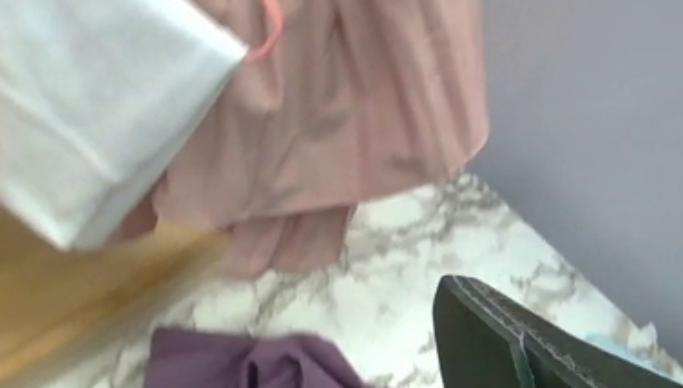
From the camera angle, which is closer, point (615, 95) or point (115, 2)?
point (115, 2)

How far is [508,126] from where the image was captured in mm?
923

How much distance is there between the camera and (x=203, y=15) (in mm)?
365

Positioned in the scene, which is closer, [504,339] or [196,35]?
[504,339]

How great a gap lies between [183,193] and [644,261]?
627 mm

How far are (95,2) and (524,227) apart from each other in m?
0.645

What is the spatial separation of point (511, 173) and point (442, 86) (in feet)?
1.798

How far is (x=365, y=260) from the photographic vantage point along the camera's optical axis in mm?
762

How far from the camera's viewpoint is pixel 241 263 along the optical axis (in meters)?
0.479

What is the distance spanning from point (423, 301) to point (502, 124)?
27.0 centimetres

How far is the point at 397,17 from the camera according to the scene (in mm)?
379

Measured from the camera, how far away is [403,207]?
0.832 metres

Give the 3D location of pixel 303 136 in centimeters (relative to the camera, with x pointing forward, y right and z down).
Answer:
(43.0, -2.2, -3.1)

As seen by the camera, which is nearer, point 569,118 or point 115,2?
point 115,2

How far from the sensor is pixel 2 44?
0.364 meters

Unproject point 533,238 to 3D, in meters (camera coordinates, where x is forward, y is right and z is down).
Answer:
(0.889, 0.207, 0.049)

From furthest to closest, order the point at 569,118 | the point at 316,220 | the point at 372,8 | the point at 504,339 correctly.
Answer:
1. the point at 569,118
2. the point at 316,220
3. the point at 372,8
4. the point at 504,339

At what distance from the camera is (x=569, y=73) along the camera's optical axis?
0.858m

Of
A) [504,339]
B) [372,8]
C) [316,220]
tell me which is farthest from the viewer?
[316,220]

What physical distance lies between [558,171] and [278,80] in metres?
0.585

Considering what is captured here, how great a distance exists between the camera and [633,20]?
2.625 feet

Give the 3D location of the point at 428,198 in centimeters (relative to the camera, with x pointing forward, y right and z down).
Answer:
(86.0, 9.1, 0.5)

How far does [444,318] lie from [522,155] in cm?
80.4
